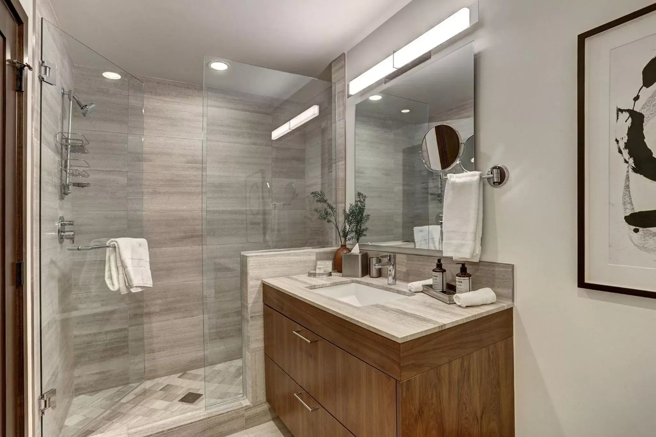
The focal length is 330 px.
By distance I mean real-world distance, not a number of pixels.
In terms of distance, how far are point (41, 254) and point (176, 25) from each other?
1.51 meters

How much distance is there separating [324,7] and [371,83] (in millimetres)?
515

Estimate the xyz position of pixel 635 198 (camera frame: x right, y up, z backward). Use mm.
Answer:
(961, 61, -1043)

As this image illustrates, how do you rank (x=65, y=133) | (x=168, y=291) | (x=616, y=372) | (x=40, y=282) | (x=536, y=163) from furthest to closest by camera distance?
(x=168, y=291) → (x=65, y=133) → (x=40, y=282) → (x=536, y=163) → (x=616, y=372)

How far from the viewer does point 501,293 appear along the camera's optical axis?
1420mm

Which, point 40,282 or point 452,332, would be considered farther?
point 40,282

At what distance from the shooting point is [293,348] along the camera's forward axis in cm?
169

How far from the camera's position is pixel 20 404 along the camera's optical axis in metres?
1.36

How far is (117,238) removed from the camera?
210 cm

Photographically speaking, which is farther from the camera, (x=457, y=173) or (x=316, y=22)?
(x=316, y=22)

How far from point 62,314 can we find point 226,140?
1333 millimetres

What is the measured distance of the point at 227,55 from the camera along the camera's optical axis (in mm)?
2482

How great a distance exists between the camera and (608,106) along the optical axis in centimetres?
110

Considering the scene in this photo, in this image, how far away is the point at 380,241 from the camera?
2145mm

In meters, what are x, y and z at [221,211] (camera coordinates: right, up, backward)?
(-0.66, 0.05, -2.08)

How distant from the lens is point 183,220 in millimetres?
2842

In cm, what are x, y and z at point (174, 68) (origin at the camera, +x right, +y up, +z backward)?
(-121, 118, -262)

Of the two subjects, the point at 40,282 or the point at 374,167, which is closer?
the point at 40,282

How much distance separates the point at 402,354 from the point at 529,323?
65 cm

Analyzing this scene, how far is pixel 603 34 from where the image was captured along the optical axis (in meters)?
1.10

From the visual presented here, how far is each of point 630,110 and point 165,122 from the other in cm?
293

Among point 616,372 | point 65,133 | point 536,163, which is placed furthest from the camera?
point 65,133

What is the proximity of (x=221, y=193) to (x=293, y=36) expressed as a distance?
3.76 feet
